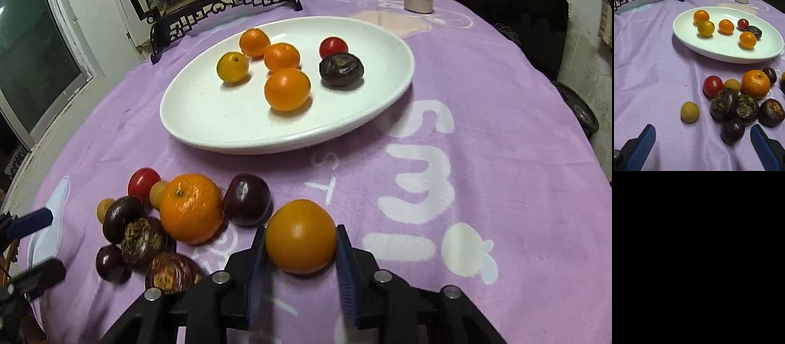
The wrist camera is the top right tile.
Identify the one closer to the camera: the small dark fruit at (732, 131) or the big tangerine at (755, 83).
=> the small dark fruit
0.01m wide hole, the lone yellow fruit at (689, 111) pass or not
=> No.
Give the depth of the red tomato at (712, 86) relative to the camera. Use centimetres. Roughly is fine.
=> It's 19cm away.
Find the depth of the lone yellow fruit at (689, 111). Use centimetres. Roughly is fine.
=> About 17cm.
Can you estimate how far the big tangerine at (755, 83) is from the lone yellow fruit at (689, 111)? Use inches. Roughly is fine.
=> Around 4in.
